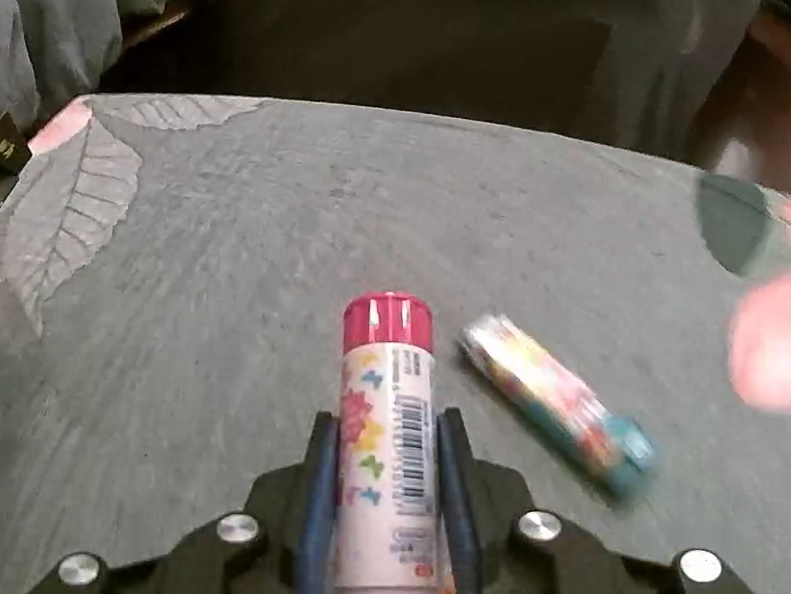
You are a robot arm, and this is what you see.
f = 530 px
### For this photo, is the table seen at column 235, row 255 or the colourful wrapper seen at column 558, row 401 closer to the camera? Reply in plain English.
The colourful wrapper sits closer.

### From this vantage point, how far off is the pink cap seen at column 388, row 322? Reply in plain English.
About 12.1 cm from the camera.

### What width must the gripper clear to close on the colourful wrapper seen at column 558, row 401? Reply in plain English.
Maybe 2.3 cm.

